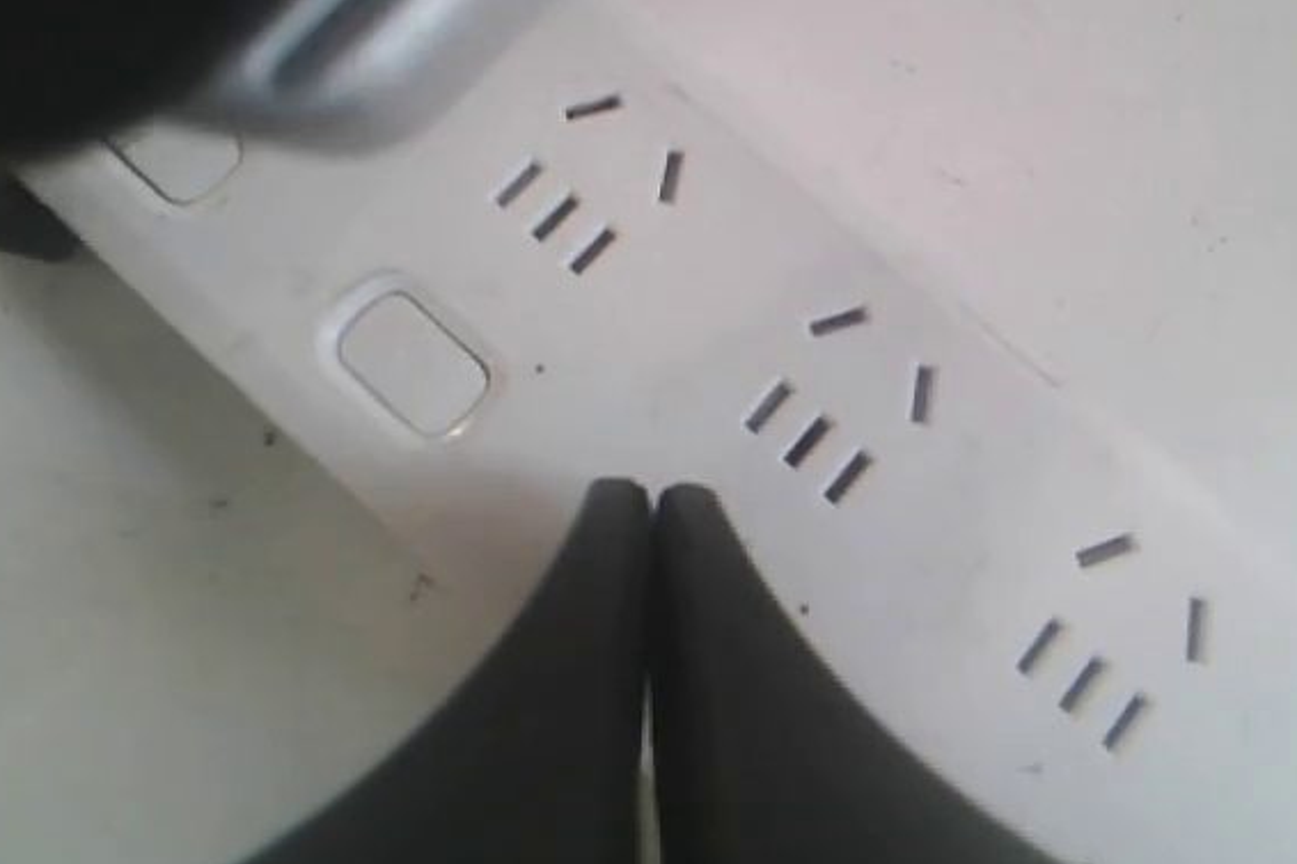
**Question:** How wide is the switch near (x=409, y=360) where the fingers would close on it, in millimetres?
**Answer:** About 11 mm, judging by the image.

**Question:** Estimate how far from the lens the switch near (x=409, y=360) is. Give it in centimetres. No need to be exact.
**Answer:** 14 cm, roughly.

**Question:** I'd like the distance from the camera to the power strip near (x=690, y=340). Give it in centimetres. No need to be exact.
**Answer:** Close to 14 cm.

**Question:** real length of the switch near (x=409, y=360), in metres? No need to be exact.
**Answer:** I'd guess 0.02 m.

